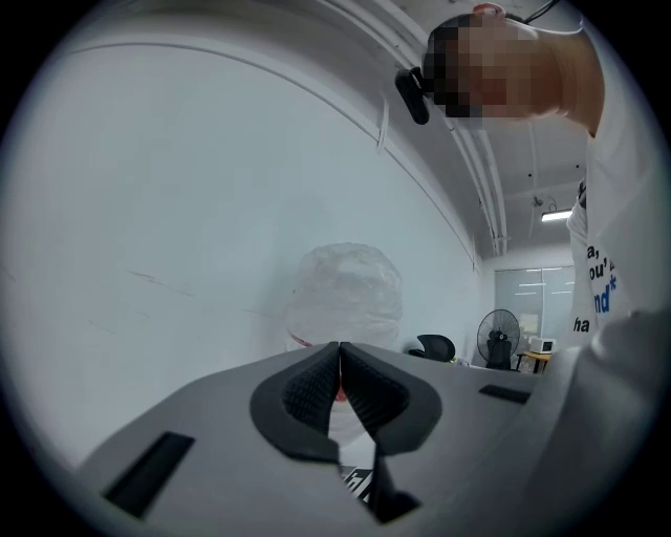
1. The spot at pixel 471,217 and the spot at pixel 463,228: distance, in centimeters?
Around 84.2 centimeters.
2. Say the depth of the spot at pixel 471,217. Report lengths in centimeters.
Around 224.2 centimeters.
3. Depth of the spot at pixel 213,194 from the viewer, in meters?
Around 0.320 meters.
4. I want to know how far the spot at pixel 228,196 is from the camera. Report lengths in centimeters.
Around 34.3 centimeters.
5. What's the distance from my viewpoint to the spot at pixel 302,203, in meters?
Around 0.467 meters.
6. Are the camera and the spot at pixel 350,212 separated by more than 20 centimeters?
Yes.
